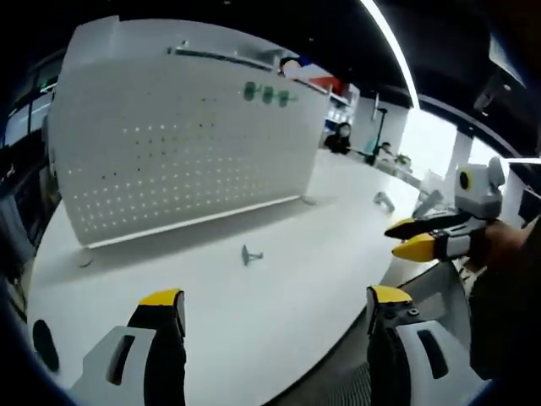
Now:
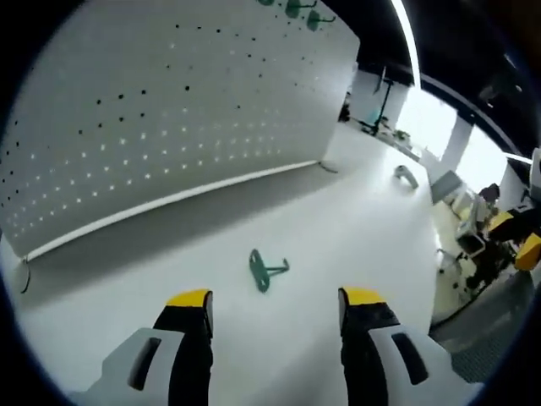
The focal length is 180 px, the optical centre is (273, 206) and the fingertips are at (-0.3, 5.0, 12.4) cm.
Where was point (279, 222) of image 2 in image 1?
[262, 235]
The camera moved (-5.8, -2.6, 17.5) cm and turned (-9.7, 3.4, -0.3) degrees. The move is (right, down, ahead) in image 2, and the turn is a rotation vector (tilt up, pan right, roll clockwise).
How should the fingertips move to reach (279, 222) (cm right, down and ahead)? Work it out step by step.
Match in image 1: (262, 235)
Lens distortion: small
Corrected for the turn = (262, 235) rotated by (9.7, -3.4, 0.3) degrees = (251, 204)
Shift in x = 251 - 279 = -28 px
Pixels from centre = 251 - 273 = -22 px
Depth = (focal length * move right - pixels from centre * move ahead) / shift = (180 * (-5.8) - (-22) * 17.5) / (-28) = (-1044 - (-385)) / (-28) = -659 / (-28) = 23.5 cm
Right of the camera = (x - centre x) * depth / focal length = (279 - 273) * 23.5 / 180 = 0.8 cm
Down from the camera = (y - centre y) * depth / focal length = (222 - 206) * 23.5 / 180 = 2.1 cm
Offset = (right, down, depth) - fingertips = (0.8, 2.1, 23.5) - (-0.3, 5.0, 12.4) = (1.1, -2.9, 11.1) cm
Would the fingertips close on that exact spot? no
